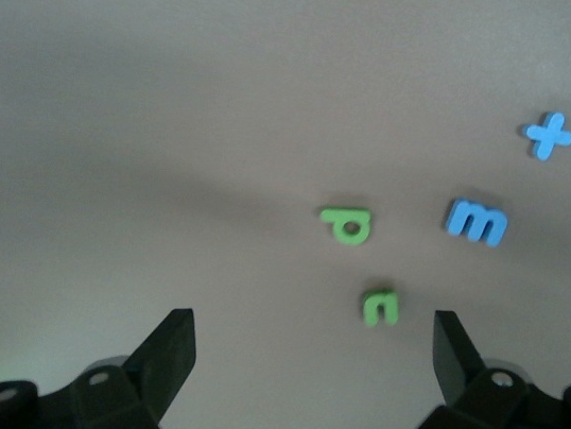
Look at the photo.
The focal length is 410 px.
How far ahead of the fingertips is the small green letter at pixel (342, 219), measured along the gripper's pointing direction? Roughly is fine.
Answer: 0.11 meters
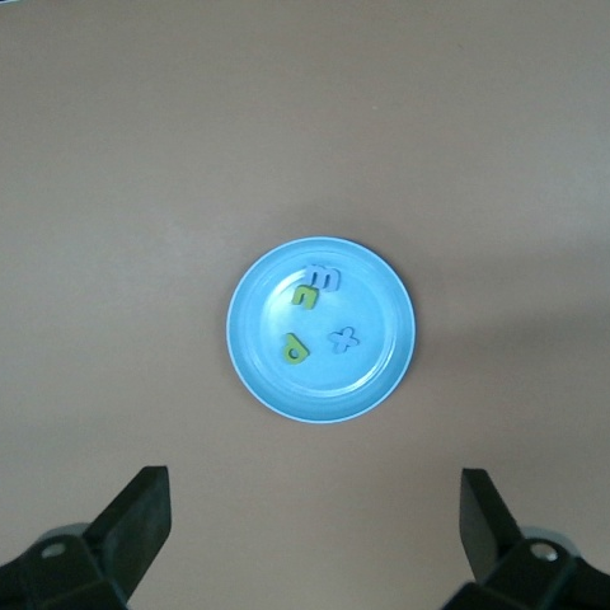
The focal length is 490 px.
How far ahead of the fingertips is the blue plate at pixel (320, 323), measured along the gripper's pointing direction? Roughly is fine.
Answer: 0.38 meters
